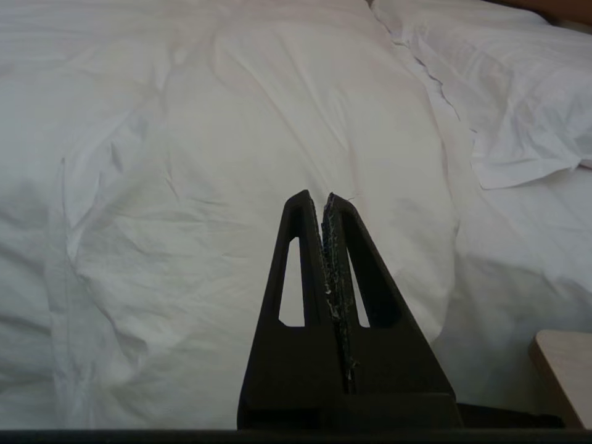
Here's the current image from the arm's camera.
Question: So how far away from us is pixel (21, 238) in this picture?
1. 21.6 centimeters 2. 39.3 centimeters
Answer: 2

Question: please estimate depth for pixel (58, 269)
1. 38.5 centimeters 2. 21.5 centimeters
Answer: 1

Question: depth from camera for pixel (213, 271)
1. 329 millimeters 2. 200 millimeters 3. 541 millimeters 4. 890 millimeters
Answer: 1

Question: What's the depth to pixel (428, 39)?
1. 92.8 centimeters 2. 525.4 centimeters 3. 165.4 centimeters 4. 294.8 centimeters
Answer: 1

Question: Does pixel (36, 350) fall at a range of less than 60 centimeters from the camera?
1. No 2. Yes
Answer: 2

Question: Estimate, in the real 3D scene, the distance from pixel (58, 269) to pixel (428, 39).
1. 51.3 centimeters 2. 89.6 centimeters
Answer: 2

